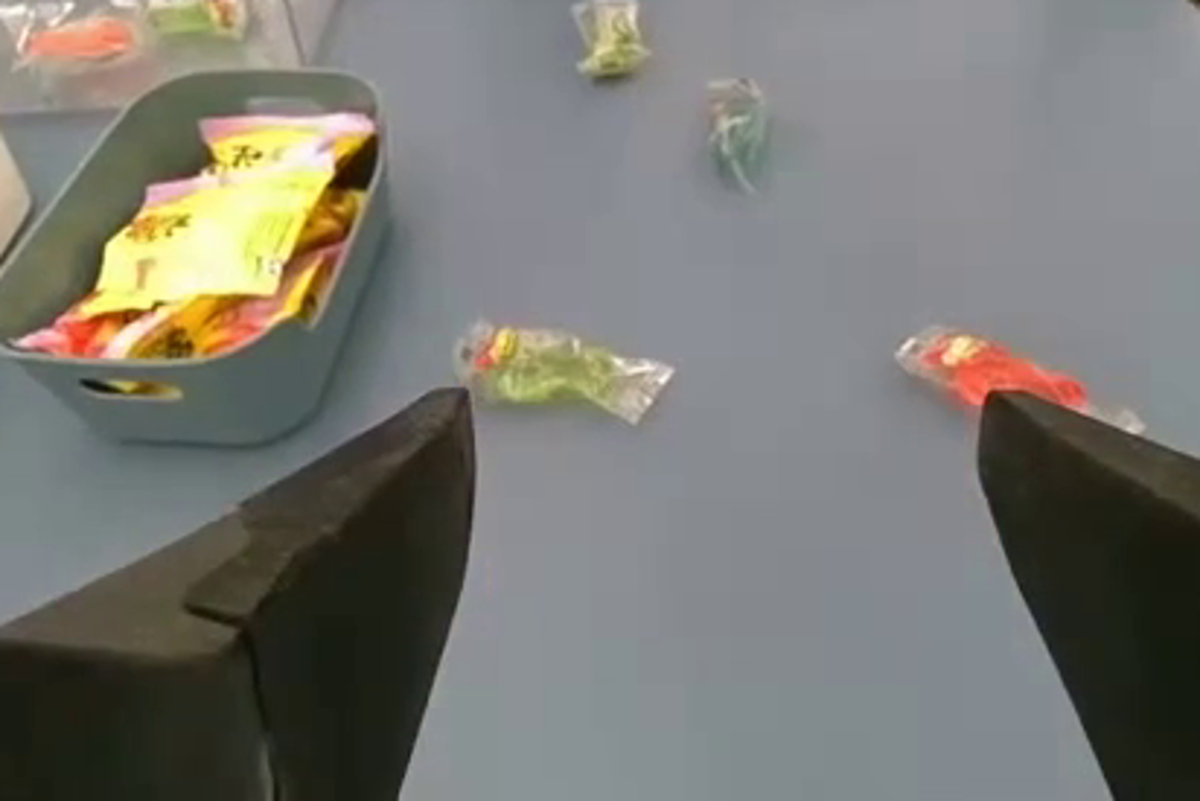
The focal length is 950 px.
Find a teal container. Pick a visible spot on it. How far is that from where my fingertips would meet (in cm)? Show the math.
Where the fingertips would meet: at (732, 452), depth ~ 11.0 cm
Teal container: at (234, 397), depth ~ 30.4 cm
Forward = object depth - fingertip depth = 30.4 - 11.0 = 19.4 cm
Right of the fingertips ~ -14.3 cm
Down from the fingertips ~ 1.7 cm
Total distance = sqrt(forward**2 + right**2 + down**2) = sqrt(19.4**2 + (-14.3)**2 + 1.7**2) = 24.2 cm
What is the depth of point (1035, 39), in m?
0.490
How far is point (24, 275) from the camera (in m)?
0.319
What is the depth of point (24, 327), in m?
0.315
